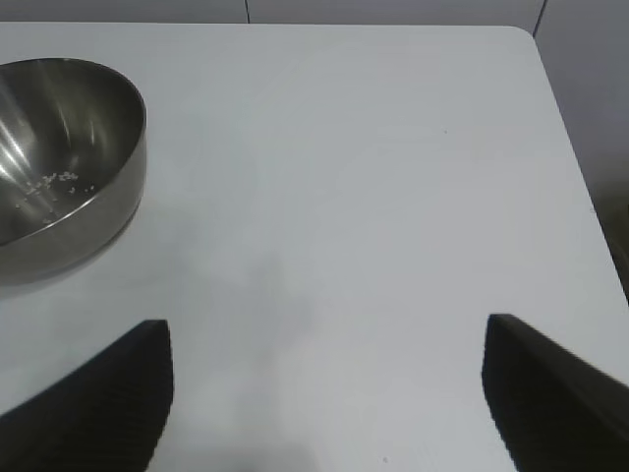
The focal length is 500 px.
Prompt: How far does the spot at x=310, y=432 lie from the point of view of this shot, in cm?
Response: about 32.7 centimeters

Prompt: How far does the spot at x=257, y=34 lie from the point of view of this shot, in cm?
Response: about 63.0 centimeters

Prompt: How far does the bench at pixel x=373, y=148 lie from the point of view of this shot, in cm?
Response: about 50.1 centimeters

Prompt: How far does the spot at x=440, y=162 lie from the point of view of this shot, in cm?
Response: about 48.7 centimeters

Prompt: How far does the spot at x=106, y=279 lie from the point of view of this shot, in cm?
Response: about 40.5 centimeters

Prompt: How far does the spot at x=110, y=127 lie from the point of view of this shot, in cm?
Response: about 46.0 centimeters

